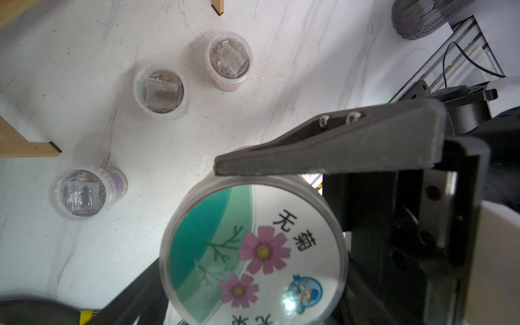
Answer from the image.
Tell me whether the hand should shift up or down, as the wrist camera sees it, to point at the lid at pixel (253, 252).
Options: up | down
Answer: up
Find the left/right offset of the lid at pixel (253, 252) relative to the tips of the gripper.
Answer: left by 0.001m
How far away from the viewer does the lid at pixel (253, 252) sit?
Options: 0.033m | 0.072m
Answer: 0.072m
